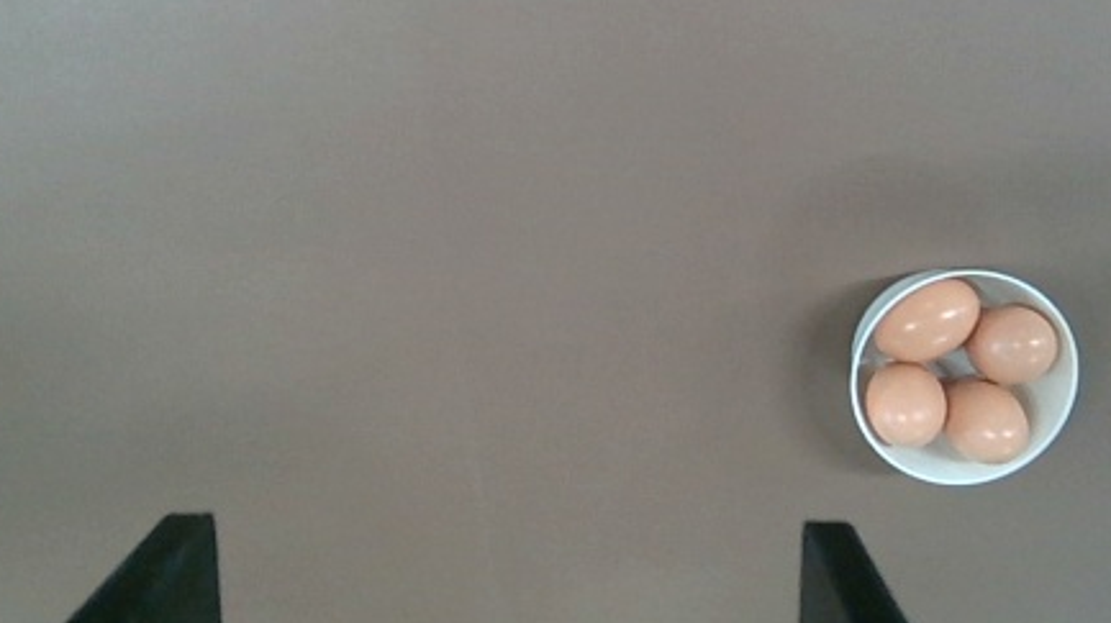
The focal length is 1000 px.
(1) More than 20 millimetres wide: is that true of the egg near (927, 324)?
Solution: yep
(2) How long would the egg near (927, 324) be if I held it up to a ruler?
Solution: roughly 58 millimetres
